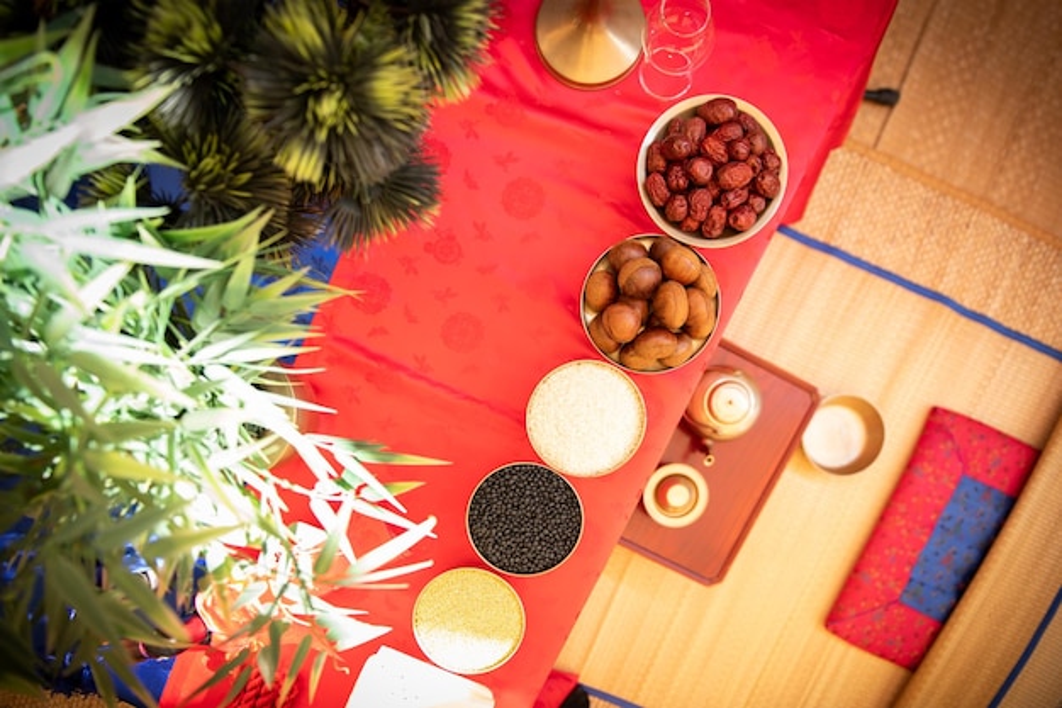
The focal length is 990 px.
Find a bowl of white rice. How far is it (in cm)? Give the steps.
Location: (586, 418)
Edge pixels: (528, 433), (643, 404)
Size in pixels = √((643 − 528)² + (433 − 404)²) = 119 px
Actual size ≈ 16.0 cm
Depth = focal length × actual size ÷ size in pixels = 990 × 16.0 ÷ 119 = 133.1 cm
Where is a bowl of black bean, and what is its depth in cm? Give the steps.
Location: (525, 518)
Edge pixels: (467, 523), (582, 513)
Size in pixels = √((582 − 467)² + (523 − 513)²) = 115 px
Actual size ≈ 15.6 cm
Depth = focal length × actual size ÷ size in pixels = 990 × 15.6 ÷ 115 = 134.3 cm
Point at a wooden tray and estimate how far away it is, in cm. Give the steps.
Location: (728, 474)
Edge pixels: (674, 569), (788, 374)
Size in pixels = √((788 − 674)² + (569 − 374)²) = 226 px
Actual size ≈ 35.8 cm
Depth = focal length × actual size ÷ size in pixels = 990 × 35.8 ÷ 226 = 156.8 cm
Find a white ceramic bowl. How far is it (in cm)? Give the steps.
Location: (662, 131)
Edge pixels: (694, 97), (725, 247)
Size in pixels = √((725 − 694)² + (247 − 97)²) = 153 px
Actual size ≈ 20.1 cm
Depth = focal length × actual size ÷ size in pixels = 990 × 20.1 ÷ 153 = 130.1 cm
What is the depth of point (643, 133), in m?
1.350
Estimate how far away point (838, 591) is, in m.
1.867
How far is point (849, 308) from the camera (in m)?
1.844
